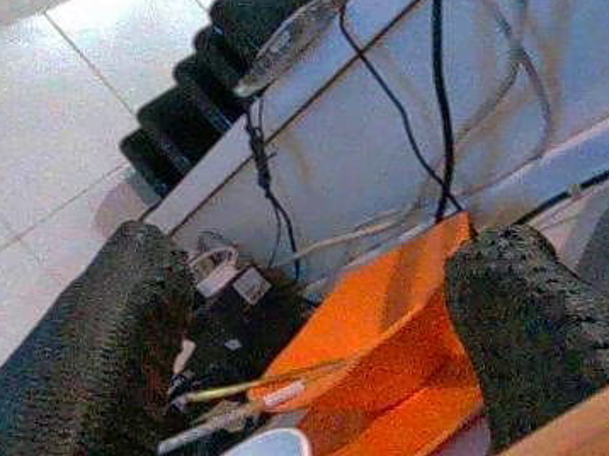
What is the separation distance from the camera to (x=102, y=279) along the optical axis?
82 mm

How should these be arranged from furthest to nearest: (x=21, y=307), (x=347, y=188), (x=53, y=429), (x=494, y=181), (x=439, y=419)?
1. (x=21, y=307)
2. (x=347, y=188)
3. (x=494, y=181)
4. (x=439, y=419)
5. (x=53, y=429)

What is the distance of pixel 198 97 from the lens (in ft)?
2.642

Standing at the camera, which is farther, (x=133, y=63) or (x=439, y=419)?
(x=133, y=63)

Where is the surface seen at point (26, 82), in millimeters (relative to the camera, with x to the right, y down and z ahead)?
(-398, -208, 955)

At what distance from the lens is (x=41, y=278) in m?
0.880

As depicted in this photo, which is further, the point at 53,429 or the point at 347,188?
the point at 347,188

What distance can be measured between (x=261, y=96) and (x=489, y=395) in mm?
577

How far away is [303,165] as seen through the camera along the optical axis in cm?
68.3

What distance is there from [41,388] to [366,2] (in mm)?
501

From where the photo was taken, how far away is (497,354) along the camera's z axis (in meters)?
0.093

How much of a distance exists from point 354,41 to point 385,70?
0.034 m

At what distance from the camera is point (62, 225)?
91.6 centimetres

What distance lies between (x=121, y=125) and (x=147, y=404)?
3.246 feet

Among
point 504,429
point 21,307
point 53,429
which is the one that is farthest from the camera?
point 21,307

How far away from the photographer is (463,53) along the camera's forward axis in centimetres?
50.5

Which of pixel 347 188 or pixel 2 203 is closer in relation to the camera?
pixel 347 188

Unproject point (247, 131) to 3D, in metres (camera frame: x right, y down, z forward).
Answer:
(-0.056, -0.095, 0.668)

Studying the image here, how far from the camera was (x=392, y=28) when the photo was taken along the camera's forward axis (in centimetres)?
52.5

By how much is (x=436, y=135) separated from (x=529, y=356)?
49.5 cm

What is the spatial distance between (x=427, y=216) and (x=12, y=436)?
56.7cm

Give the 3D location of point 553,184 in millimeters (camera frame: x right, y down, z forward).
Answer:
(193, -34, 535)

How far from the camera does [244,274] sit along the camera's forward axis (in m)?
0.784
